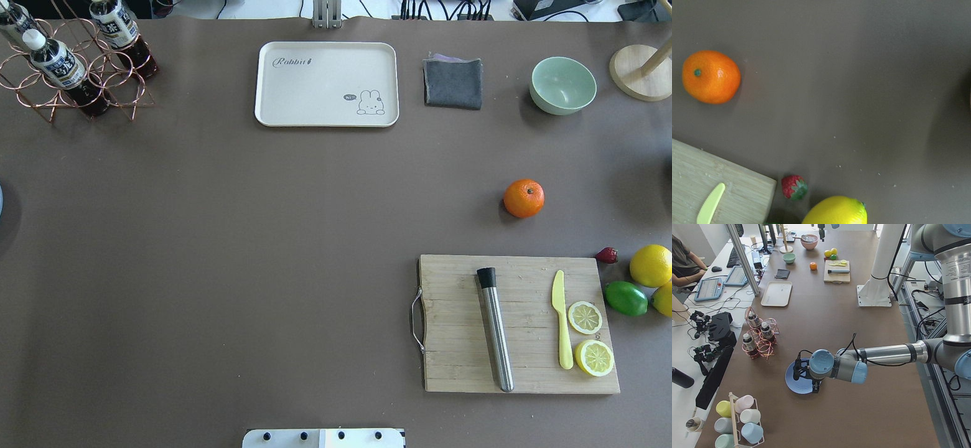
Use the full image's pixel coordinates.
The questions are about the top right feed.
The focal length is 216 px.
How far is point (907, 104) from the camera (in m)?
0.273
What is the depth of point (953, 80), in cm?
26.0
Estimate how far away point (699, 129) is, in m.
0.341
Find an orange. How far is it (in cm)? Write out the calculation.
Location: (711, 77)
Edges: (711, 50), (711, 103)
Apparent span = 103 - 50 = 53 px
Physical span ≈ 7.1 cm
Distance from the camera = focal length · physical span / apparent span = 216 · 7.1 / 53 = 28.9 cm
